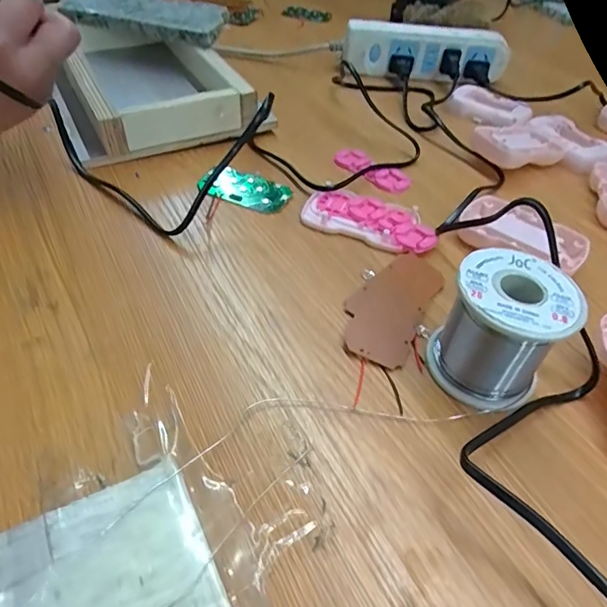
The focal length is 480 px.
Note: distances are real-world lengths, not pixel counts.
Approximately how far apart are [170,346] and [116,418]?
0.184 ft

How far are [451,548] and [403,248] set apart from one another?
0.666 ft

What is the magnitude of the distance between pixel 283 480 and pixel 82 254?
8.71 inches

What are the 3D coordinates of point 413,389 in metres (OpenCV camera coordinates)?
(0.062, 0.048, 0.273)

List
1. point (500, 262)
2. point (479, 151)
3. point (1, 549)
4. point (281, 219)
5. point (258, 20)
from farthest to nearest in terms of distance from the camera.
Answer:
point (258, 20) → point (479, 151) → point (281, 219) → point (500, 262) → point (1, 549)

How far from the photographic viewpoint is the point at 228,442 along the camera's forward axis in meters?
0.240

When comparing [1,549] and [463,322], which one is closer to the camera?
[1,549]

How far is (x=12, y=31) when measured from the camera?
0.305 m

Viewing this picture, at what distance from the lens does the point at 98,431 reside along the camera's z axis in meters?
0.239

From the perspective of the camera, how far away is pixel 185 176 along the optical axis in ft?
1.504

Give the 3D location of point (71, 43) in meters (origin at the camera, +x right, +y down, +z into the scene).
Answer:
(-0.165, -0.185, 0.345)

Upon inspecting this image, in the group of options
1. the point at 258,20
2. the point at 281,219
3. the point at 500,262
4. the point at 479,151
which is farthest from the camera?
the point at 258,20

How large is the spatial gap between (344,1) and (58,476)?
1106mm

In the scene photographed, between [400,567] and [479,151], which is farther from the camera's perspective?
[479,151]

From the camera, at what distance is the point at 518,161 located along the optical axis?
439mm

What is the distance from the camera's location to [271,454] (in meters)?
0.238

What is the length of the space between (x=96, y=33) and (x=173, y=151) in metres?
0.255

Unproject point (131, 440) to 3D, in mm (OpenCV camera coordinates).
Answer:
(-84, 67, 236)

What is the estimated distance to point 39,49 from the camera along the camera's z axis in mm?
347

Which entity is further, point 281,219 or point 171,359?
point 281,219

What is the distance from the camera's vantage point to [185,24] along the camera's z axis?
0.535 m

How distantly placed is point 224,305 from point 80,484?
0.131 meters

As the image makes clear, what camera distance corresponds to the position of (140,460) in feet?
0.753
